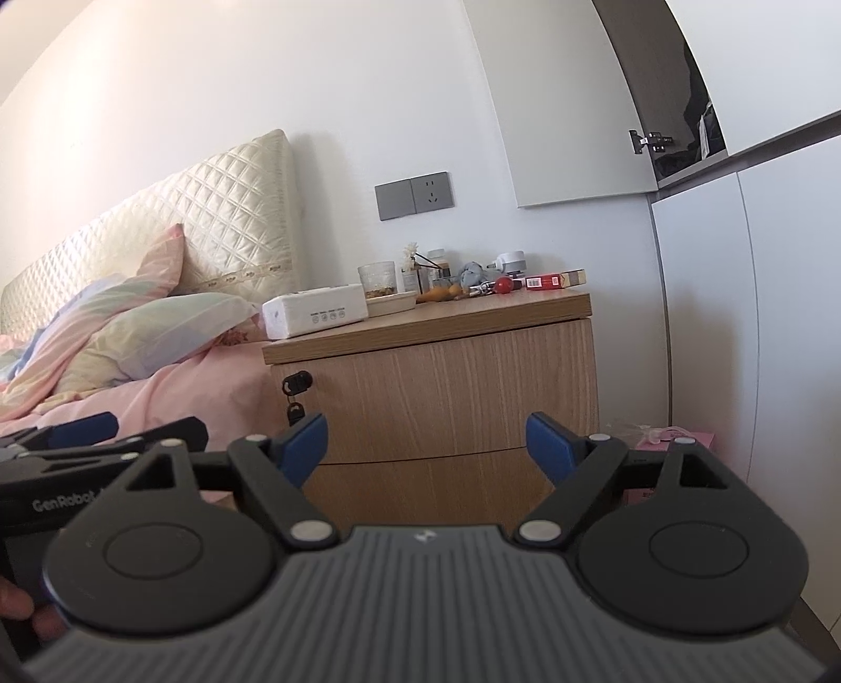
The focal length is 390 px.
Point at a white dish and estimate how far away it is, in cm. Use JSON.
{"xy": [395, 302], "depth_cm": 66.4}
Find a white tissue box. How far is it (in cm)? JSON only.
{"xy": [308, 311], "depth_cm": 52.8}
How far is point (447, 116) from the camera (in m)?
0.84
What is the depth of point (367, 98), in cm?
85.7
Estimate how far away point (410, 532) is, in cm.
5.7
